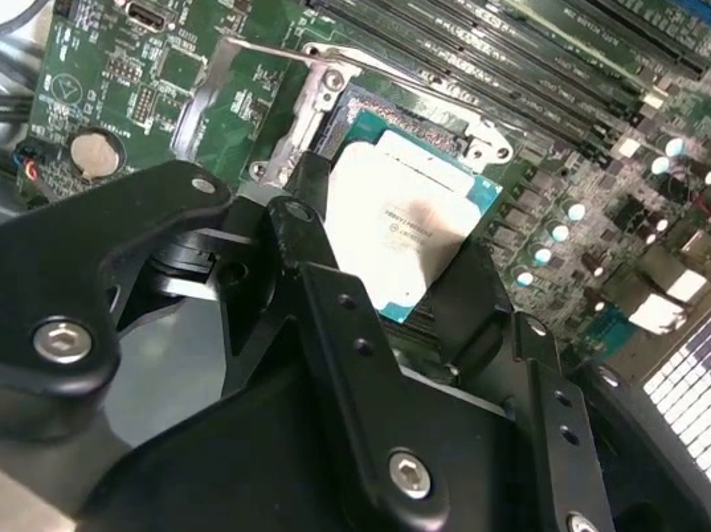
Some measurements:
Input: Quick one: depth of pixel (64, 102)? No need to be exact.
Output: 0.22 m
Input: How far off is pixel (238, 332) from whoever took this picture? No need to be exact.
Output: 0.11 m
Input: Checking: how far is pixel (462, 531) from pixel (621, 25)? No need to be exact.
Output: 0.21 m
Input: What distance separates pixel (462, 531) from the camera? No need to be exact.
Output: 0.07 m
